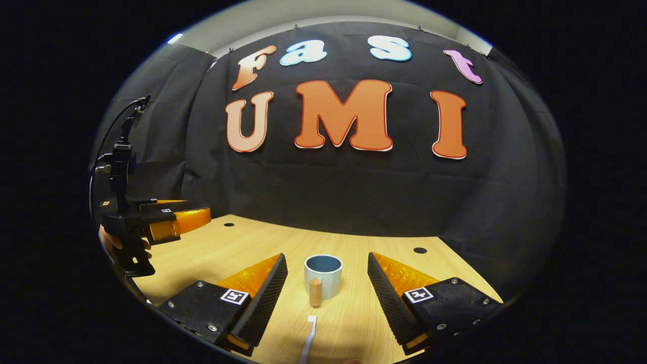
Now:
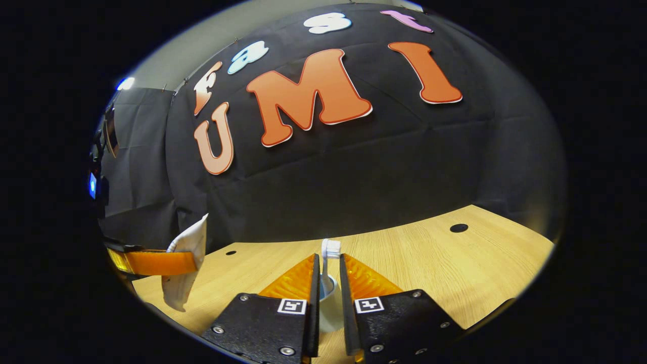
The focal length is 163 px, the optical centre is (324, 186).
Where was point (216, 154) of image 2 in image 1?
[245, 135]
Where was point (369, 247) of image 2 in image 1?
[352, 247]
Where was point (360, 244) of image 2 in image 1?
[345, 242]
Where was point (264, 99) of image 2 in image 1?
[309, 106]
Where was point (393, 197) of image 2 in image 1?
[379, 214]
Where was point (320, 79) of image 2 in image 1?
[362, 107]
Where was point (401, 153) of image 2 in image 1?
[398, 185]
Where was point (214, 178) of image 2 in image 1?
[234, 154]
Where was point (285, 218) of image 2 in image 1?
[289, 207]
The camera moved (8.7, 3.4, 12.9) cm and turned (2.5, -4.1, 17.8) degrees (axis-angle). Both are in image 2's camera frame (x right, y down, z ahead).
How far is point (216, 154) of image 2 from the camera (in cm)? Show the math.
Match in image 1: (245, 135)
Lens distortion: too large to triangulate
Depth by eye ~ 59.4 cm
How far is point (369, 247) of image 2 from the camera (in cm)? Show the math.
Match in image 1: (352, 247)
Lens distortion: too large to triangulate
Depth by eye ~ 44.0 cm
